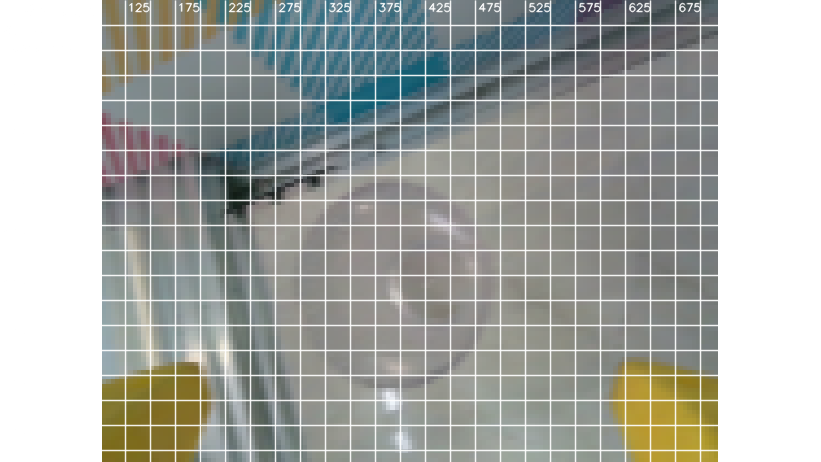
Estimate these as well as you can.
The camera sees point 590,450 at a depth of 19 cm.
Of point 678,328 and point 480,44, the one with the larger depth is point 480,44.
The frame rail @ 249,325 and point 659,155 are 25 cm apart.
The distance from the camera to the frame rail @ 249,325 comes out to 25 cm.
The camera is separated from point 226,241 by 26 cm.
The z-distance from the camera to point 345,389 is 22 cm.
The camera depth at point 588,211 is 20 cm.
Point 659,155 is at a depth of 20 cm.
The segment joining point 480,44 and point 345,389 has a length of 22 cm.
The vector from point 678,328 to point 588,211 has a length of 7 cm.
